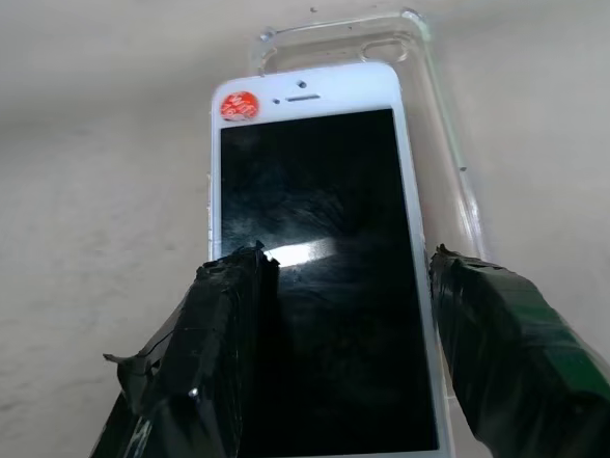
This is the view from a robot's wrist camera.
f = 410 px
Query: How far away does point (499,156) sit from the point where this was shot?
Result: 121mm
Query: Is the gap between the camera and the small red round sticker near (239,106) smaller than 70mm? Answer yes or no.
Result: No
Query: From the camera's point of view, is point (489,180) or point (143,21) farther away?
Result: Point (143,21)
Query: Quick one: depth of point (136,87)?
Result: 133mm
